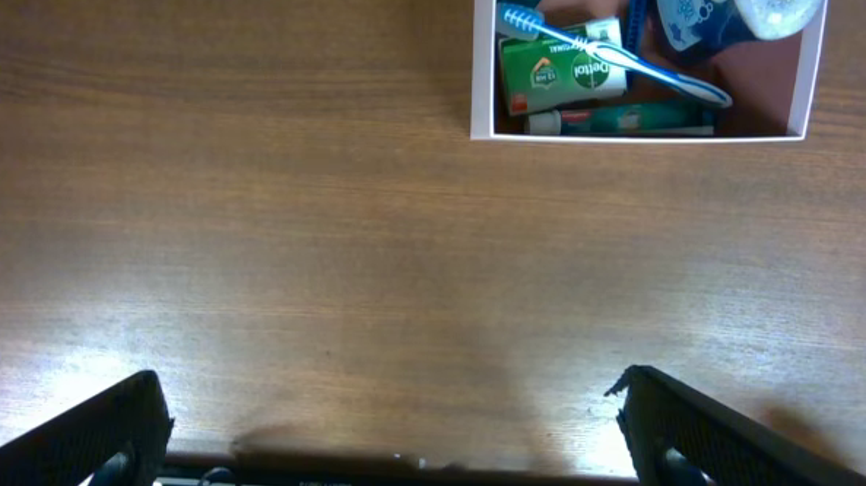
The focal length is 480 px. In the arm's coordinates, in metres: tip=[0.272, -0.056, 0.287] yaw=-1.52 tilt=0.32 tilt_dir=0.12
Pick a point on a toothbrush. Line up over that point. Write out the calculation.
Toothbrush: pixel (520, 24)
Spot straight below the gripper: (407, 220)
Gap right in the picture: about 0.076 m
Gap up in the picture: about 0.142 m
Picture right, in the arm's axes = (cos(yaw), sin(yaw)) = (cos(-1.52), sin(-1.52)) = (0.051, -0.999)
Picture up, in the arm's axes = (-sin(yaw), cos(yaw)) = (0.999, 0.051)
Move = gap right * picture right + gap up * picture up = 0.076 * (0.051, -0.999) + 0.142 * (0.999, 0.051) = (0.146, -0.069) m
Goal = tip + move = (0.272, -0.056) + (0.146, -0.069) = (0.418, -0.125) m
Distance to move = sqrt(0.146^2 + (-0.069)^2) = 0.161 m
Lined up before the move (within 0.02 m)? 0.161 >= 0.02, so no
